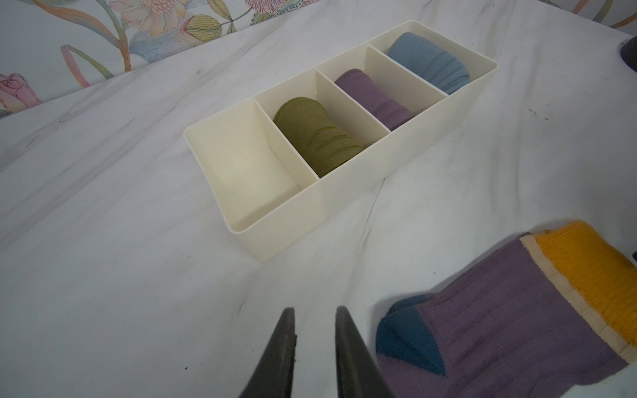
What is the distance between the camera and point (79,72)? 15.0 inches
Please report the distance between the lens and point (494,37). 14.3 inches
Okay, point (563,336) versus point (507,82): which one's closer to the camera? point (563,336)
